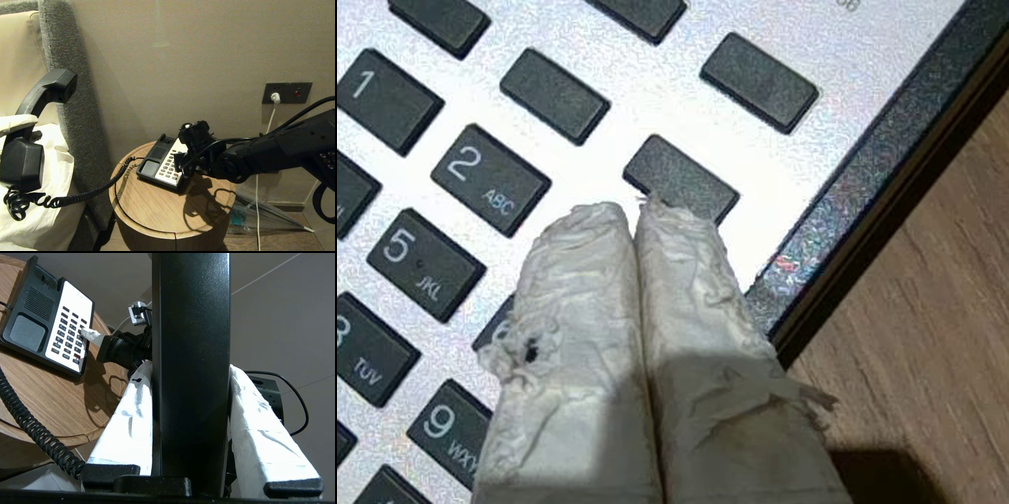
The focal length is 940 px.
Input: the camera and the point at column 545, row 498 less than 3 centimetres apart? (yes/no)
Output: no
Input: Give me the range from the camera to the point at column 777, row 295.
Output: about 12.7 centimetres
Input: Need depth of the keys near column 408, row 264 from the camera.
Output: about 13.1 centimetres
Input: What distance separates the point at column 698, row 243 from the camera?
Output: about 10.8 centimetres
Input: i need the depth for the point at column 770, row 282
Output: about 12.8 centimetres
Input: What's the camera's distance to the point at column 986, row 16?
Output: about 13.1 centimetres
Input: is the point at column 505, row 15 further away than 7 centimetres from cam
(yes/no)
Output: yes
